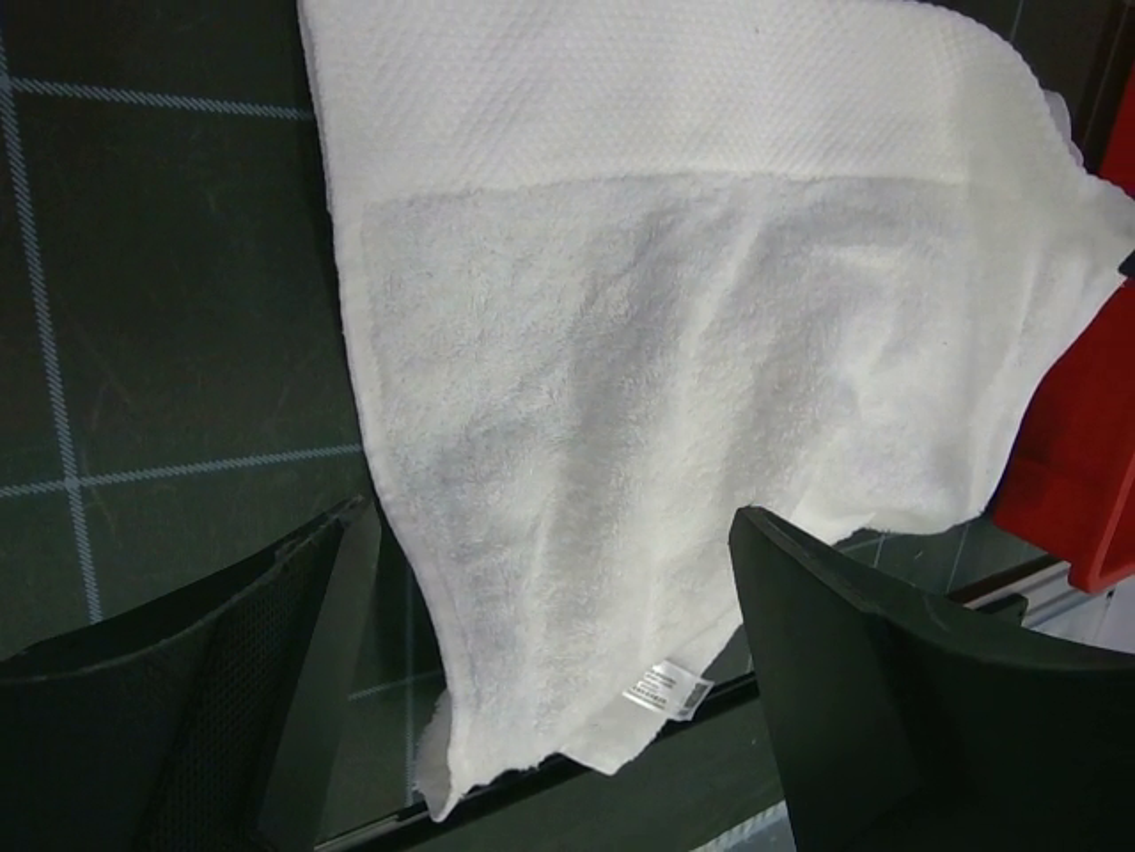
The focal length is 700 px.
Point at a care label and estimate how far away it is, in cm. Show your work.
Position in the image: (667, 691)
Endpoints: (658, 710), (678, 668)
Size in the image = √((678 − 658)² + (710 − 668)²) = 47 px
True size ≈ 2.3 cm
Distance = focal length × true size ÷ size in the image = 700 × 2.3 ÷ 47 = 34.3 cm
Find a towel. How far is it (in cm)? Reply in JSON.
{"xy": [687, 261], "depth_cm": 26.9}
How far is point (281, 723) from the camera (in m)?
0.096
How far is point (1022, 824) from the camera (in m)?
0.061
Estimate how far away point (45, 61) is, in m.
0.173
